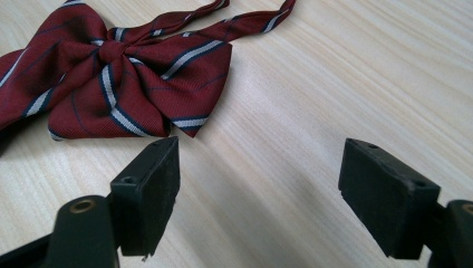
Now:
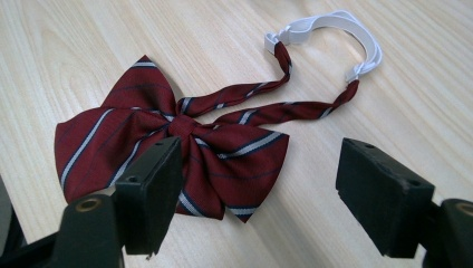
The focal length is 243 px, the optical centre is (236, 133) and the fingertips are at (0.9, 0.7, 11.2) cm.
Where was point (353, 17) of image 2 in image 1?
out of view
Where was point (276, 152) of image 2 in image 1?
[218, 59]
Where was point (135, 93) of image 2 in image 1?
[62, 28]
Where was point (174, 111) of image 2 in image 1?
[105, 36]
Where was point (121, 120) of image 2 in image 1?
[43, 50]
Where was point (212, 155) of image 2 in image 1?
[149, 71]
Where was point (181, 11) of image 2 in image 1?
out of view
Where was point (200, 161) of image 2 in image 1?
[135, 77]
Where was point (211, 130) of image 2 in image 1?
[144, 46]
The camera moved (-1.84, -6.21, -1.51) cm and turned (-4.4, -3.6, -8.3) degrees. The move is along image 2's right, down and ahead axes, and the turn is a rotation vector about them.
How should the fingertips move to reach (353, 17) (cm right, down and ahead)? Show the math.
In image 1: out of view, so can't triangulate
Depth by eye ≈ 17.6 cm
Right of the camera = (x − centre x) × depth ÷ focal length = (353 − 236) × 17.6 ÷ 243 = 8.5 cm
Down from the camera = (y − centre y) × depth ÷ focal length = (17 − 133) × 17.6 ÷ 243 = -8.4 cm
Offset = (right, down, depth) − fingertips = (8.5, -8.4, 17.6) − (0.9, 0.7, 11.2) = (7.6, -9.1, 6.4) cm
Is that point where the fingertips would close? no
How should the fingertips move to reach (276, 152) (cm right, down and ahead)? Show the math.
In image 1: (218, 59)
Lens distortion: small
Without the rotation = (218, 59) rotated by (4.4, 3.6, 8.3) degrees = (245, 37)
Shift in y = 37 − 152 = -115 px
Pixels from centre = 37 − 133 = -96 px
Depth = (focal length × move down − pixels from centre × move ahead) ÷ shift = (243 × (-6.21) − (-96) × (-1.51)) ÷ (-115) = (-1509.03 − 144.96) ÷ (-115) = -1653.99 ÷ (-115) = 14.4 cm
Right of the camera = (x − centre x) × depth ÷ focal length = (276 − 236) × 14.4 ÷ 243 = 2.4 cm
Down from the camera = (y − centre y) × depth ÷ focal length = (152 − 133) × 14.4 ÷ 243 = 1.1 cm
Offset = (right, down, depth) − fingertips = (2.4, 1.1, 14.4) − (0.9, 0.7, 11.2) = (1.5, 0.4, 3.2) cm
Is that point where the fingertips would close? no
